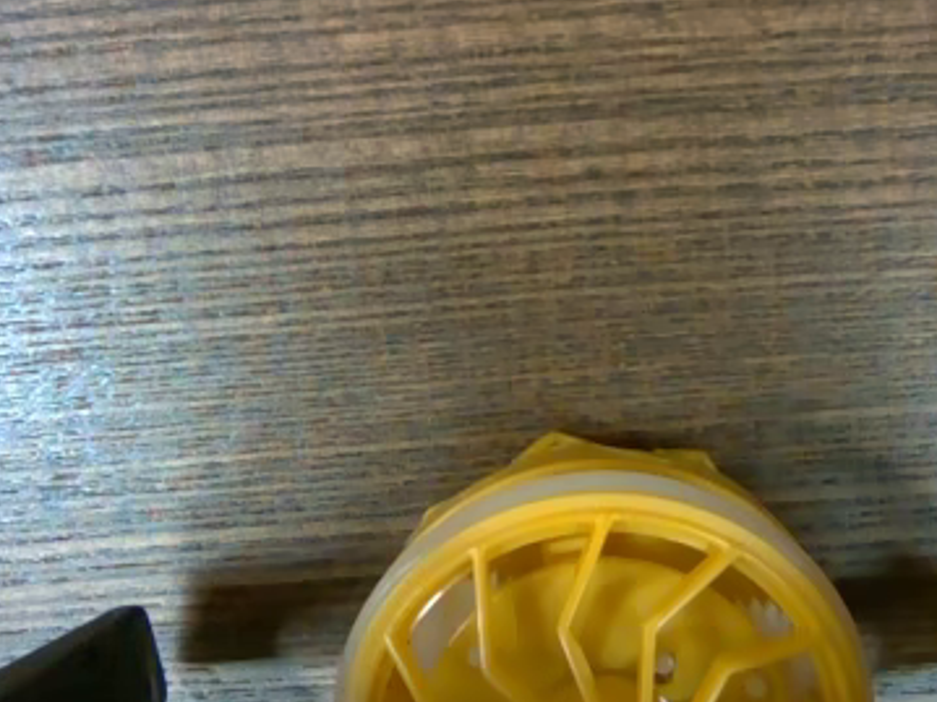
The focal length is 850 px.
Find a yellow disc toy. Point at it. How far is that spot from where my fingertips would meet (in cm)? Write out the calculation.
Where the fingertips would meet: pixel (585, 652), depth ≈ 9.5 cm
Yellow disc toy: pixel (604, 666), depth ≈ 8.1 cm
Ahead = object depth - fingertip depth = 8.1 - 9.5 = -1.4 cm
Right of the fingertips ≈ 0.2 cm
Down from the fingertips ≈ -0.4 cm
Straight-line distance = √(ahead² + right² + down²) = √((-1.4)² + 0.2² + (-0.4)²) = 1.5 cm
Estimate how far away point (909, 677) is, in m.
0.105
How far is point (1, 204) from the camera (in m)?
0.098
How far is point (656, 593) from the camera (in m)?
0.081
